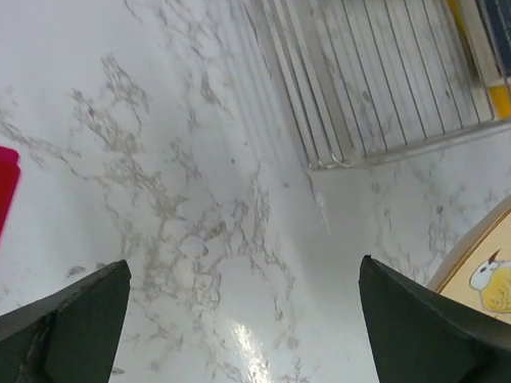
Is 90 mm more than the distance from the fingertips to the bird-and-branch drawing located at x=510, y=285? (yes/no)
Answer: No.
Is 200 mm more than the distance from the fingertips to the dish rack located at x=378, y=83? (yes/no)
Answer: No.
